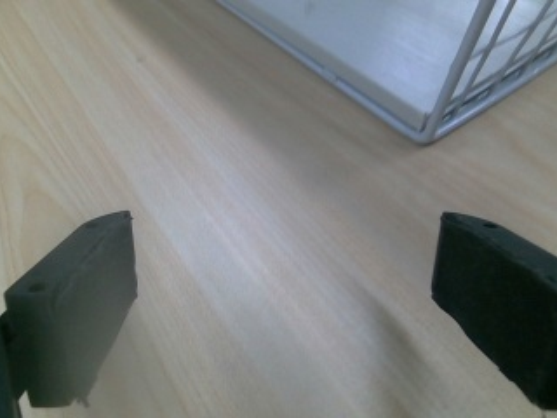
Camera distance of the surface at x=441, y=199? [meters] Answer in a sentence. From the viewpoint of this photo, the surface at x=441, y=199 is 0.153 m away.
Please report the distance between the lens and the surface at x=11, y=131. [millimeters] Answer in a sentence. The estimated depth of the surface at x=11, y=131 from the camera is 174 mm.
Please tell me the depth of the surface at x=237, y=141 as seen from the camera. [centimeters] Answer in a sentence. From where the picture was taken, the surface at x=237, y=141 is about 17.0 cm away.
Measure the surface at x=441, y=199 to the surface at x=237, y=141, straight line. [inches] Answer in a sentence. The Euclidean distance from the surface at x=441, y=199 to the surface at x=237, y=141 measures 3.5 in.
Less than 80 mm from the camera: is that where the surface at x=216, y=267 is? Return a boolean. False
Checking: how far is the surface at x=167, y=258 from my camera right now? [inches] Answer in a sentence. The range from the camera to the surface at x=167, y=258 is 5.3 in.
